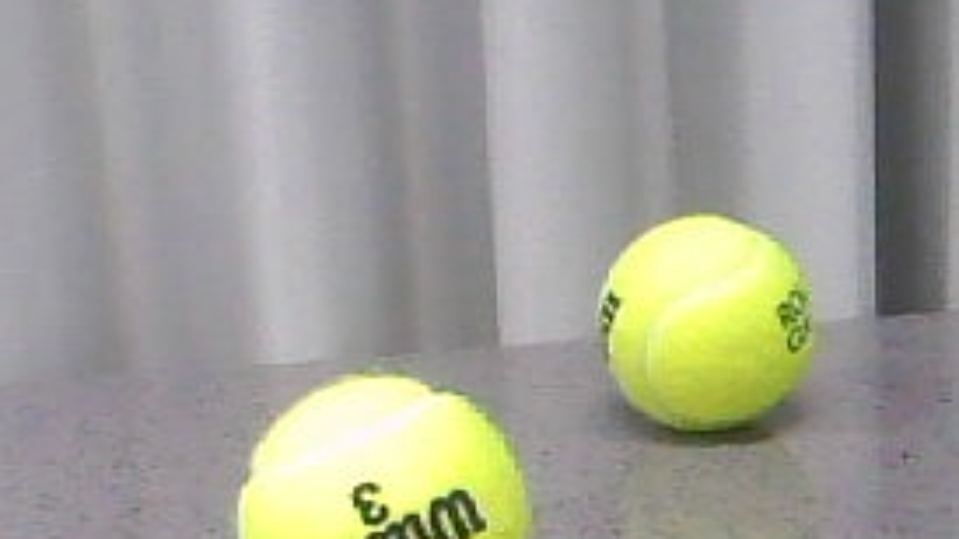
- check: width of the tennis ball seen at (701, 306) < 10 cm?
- yes
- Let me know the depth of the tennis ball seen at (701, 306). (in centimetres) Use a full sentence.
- From where the picture was taken, the tennis ball seen at (701, 306) is about 51.4 cm away.
